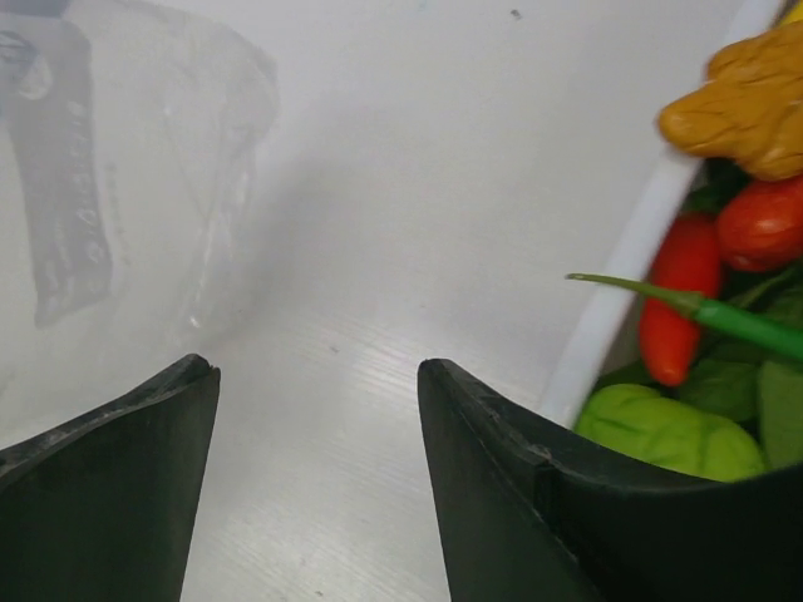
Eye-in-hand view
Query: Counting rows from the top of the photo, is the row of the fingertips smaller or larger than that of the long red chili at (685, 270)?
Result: Larger
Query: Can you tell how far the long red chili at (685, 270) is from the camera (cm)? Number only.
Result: 25.5
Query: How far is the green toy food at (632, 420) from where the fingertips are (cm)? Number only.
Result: 13.5
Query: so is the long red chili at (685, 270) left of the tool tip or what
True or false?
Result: False
